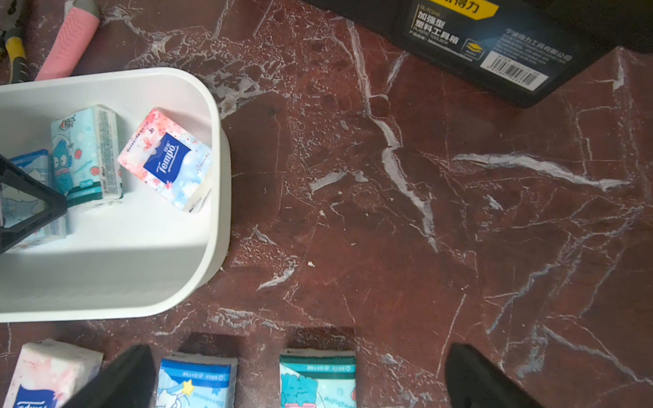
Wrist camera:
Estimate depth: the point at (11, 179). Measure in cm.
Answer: 19.7 centimeters.
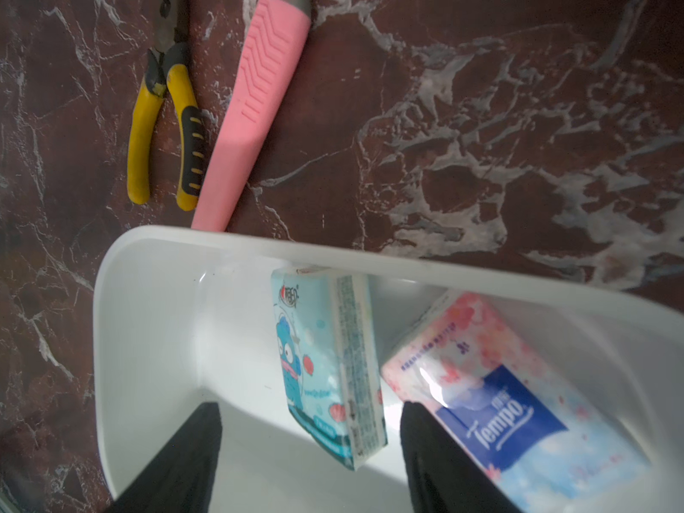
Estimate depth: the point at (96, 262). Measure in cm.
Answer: 23.4 centimeters.
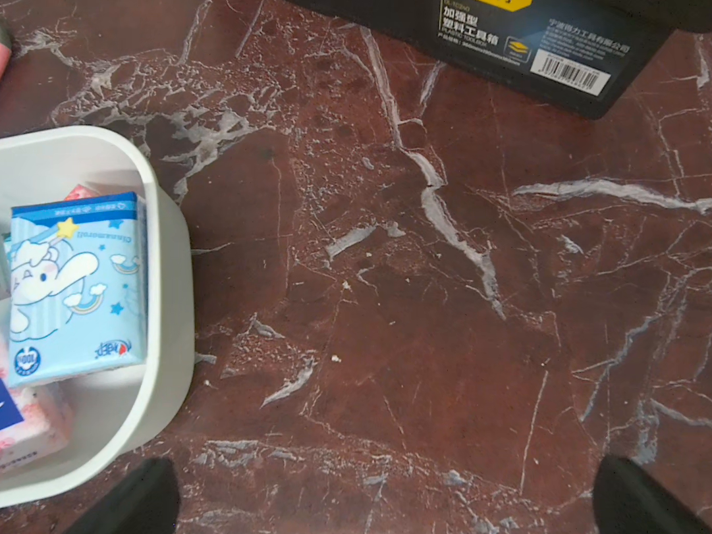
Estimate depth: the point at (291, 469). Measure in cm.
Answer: 25.3 centimeters.
